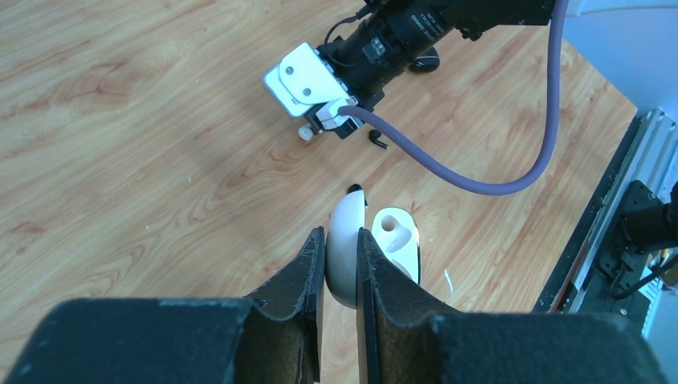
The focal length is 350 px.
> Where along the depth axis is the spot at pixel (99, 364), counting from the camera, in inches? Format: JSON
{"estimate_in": 1.2}
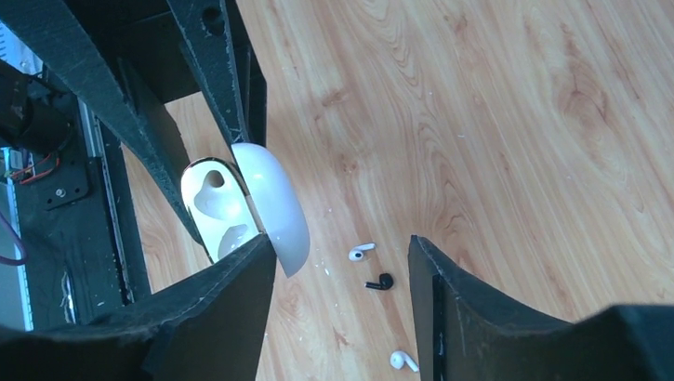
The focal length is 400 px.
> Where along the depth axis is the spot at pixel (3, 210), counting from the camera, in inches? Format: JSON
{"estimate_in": 21.4}
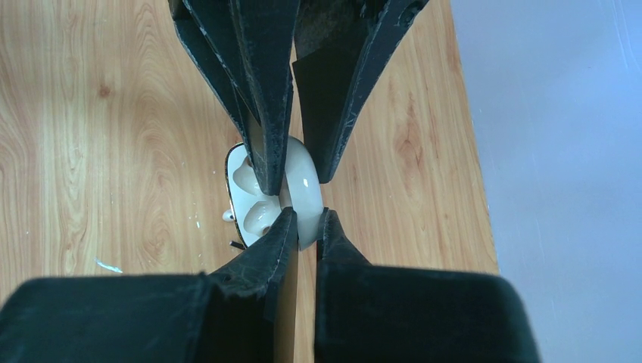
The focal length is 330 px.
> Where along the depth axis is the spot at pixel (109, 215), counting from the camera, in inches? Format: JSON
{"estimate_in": 14.8}
